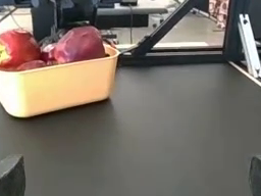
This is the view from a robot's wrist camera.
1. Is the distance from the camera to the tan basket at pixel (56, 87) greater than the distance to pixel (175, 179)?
yes
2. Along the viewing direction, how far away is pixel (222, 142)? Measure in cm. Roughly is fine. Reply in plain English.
Pixel (222, 142) sits about 45 centimetres away.
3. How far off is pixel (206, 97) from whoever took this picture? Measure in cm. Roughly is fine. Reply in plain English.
Looks like 59 centimetres.
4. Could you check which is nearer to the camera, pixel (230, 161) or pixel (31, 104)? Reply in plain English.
Pixel (230, 161), by the look of it.
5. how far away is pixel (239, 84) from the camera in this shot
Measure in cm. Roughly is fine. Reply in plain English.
65 centimetres from the camera.
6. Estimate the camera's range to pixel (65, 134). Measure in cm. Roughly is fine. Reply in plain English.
Its depth is about 46 centimetres.
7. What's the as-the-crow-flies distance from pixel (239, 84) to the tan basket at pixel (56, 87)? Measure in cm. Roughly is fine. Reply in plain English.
They're about 36 centimetres apart.
